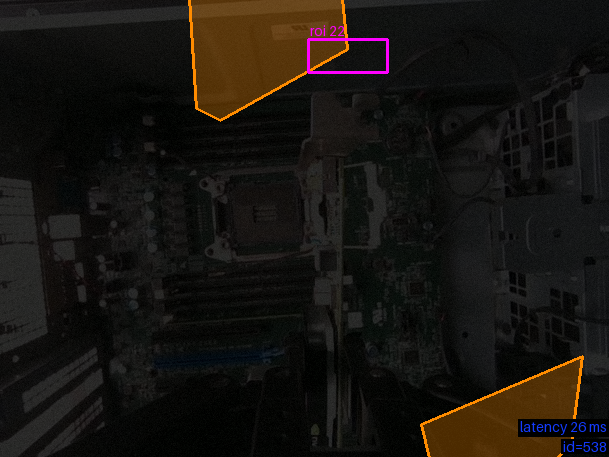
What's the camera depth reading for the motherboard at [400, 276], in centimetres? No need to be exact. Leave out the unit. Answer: 32
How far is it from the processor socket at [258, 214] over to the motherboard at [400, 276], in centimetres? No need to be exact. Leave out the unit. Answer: 13
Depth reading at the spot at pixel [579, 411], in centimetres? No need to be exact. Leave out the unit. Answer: 24
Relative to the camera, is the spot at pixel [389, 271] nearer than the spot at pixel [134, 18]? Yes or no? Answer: No.
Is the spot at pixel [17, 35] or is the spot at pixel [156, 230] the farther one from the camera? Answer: spot at pixel [156, 230]
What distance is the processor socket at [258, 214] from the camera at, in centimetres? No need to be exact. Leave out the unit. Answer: 31
